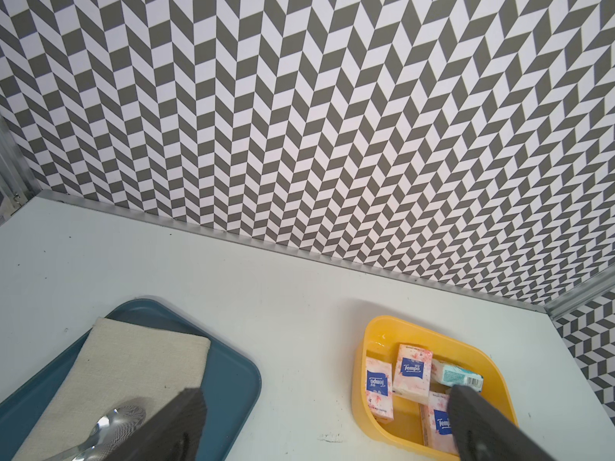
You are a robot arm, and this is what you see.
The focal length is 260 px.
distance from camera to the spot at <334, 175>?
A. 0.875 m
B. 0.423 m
B
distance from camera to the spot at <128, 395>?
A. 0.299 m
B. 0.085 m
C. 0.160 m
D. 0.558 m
A
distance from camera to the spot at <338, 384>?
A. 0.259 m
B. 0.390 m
B
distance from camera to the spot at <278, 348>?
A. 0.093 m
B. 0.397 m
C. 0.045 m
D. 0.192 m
B
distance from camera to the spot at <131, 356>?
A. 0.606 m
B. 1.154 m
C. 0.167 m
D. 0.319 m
D
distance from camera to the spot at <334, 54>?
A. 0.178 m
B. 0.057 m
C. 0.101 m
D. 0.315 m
D
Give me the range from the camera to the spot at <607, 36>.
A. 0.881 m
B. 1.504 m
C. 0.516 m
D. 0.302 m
D
